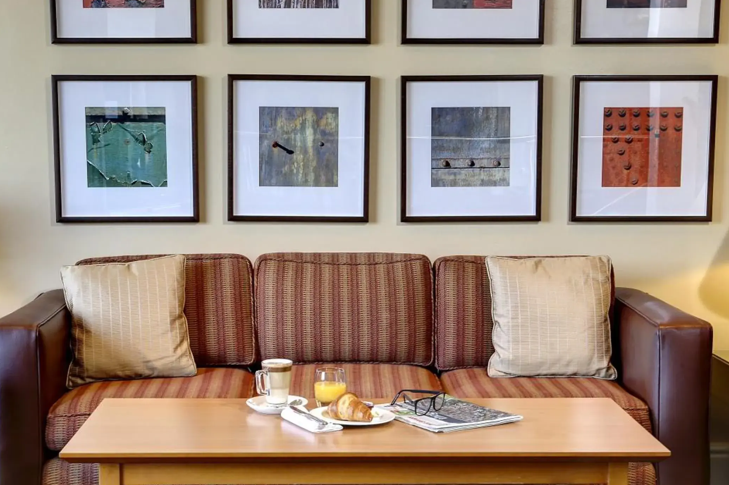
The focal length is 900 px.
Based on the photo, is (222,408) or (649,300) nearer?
(222,408)

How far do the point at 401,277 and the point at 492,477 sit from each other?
1.40 m

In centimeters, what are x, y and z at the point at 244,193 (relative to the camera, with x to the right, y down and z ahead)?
(-48, -20, 361)

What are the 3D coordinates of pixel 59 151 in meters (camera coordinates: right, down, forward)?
(-1.21, -0.36, 3.53)

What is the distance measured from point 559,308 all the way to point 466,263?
412 mm

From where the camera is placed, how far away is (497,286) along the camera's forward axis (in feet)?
10.6

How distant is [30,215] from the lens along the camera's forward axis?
3569 millimetres

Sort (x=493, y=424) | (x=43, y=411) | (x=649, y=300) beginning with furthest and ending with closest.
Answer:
(x=649, y=300), (x=43, y=411), (x=493, y=424)

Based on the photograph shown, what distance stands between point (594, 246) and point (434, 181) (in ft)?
2.32

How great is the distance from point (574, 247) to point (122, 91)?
1919 mm

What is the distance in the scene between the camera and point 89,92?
139 inches

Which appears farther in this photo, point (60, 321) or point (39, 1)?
point (39, 1)

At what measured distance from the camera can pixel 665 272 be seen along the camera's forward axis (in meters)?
3.71

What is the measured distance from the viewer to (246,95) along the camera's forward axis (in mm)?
3576

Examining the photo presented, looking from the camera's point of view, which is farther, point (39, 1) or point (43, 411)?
point (39, 1)

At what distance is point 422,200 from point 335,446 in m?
1.78

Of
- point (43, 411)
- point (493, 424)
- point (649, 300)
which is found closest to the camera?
point (493, 424)

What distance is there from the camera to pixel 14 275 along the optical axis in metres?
3.57

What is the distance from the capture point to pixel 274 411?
2.28 meters

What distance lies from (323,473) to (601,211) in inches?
81.4

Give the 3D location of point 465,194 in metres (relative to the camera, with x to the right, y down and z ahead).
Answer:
(0.41, -0.19, 3.65)

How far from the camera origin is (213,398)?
264 cm

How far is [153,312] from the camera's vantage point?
3.07m
